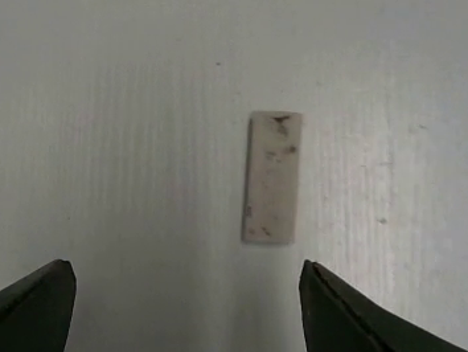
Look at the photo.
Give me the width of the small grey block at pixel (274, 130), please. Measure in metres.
0.021 m
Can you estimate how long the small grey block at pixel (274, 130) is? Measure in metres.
0.053 m
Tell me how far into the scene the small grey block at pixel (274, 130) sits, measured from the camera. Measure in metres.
0.213 m
